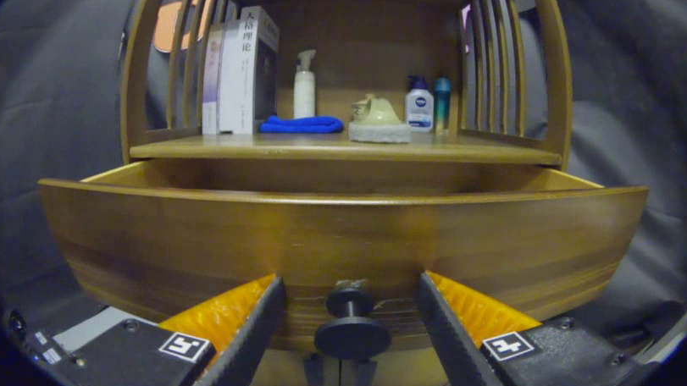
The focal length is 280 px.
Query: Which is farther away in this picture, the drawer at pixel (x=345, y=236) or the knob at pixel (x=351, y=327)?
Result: the drawer
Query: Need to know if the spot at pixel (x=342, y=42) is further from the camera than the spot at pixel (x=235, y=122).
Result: yes
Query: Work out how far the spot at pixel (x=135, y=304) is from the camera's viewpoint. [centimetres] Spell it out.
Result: sixteen centimetres
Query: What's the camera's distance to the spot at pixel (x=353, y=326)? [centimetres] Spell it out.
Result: eleven centimetres
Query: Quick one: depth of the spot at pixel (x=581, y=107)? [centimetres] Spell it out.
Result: sixty-two centimetres
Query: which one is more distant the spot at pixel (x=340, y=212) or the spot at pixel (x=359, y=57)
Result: the spot at pixel (x=359, y=57)
